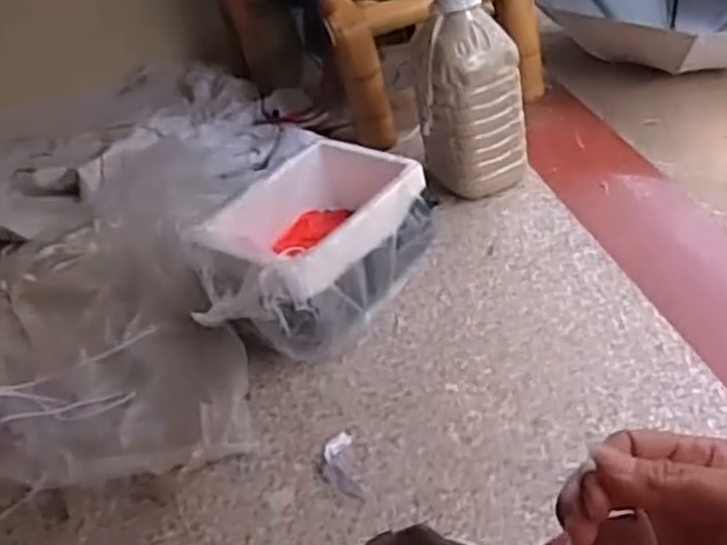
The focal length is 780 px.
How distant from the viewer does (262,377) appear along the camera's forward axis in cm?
125.2

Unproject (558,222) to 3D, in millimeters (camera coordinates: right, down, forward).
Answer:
(361, -93, 1402)

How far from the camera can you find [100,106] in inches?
79.49

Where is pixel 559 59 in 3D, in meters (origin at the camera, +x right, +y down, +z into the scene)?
(0.463, -0.506, 1.780)

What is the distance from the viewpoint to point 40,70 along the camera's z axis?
195.9cm

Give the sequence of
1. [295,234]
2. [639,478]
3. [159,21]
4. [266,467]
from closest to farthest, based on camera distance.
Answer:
1. [639,478]
2. [266,467]
3. [295,234]
4. [159,21]

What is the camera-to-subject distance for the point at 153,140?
1.75 metres

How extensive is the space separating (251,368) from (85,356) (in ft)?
0.83

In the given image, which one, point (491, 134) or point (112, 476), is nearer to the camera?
point (112, 476)

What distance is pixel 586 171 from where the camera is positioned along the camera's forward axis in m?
1.50

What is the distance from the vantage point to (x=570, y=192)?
1463 millimetres

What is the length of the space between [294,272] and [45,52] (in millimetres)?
1119

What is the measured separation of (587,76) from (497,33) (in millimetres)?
506

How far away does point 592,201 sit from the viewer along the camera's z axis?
143.3 cm

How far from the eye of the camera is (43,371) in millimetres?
1317

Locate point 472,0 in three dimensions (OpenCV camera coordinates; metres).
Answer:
(0.192, -0.474, 1.335)

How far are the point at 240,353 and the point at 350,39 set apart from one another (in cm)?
68.1

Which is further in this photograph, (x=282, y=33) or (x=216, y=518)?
(x=282, y=33)

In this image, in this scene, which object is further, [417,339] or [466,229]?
[466,229]

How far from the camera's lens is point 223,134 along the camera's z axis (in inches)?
70.08

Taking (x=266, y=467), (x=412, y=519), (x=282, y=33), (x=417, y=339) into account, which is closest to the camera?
(x=412, y=519)

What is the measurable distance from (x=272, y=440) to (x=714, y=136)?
3.408 feet

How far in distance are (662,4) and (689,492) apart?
7.025 ft
